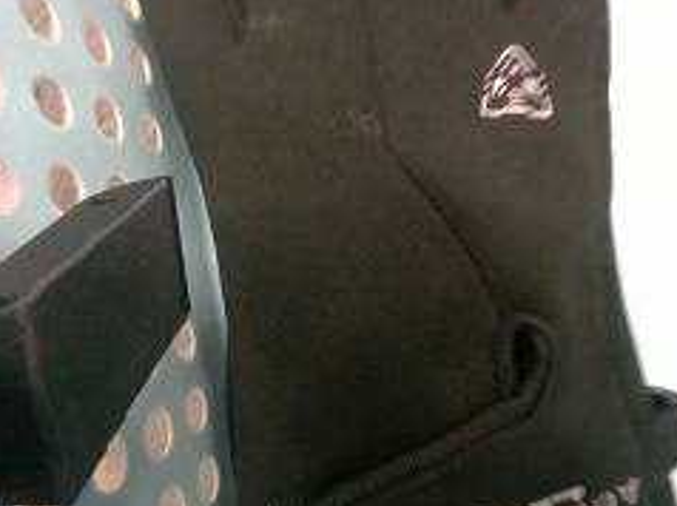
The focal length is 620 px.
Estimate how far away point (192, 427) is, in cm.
11.5
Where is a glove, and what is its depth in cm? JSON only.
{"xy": [376, 15], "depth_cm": 11.2}
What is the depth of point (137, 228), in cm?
8.0
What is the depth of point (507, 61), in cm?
11.4
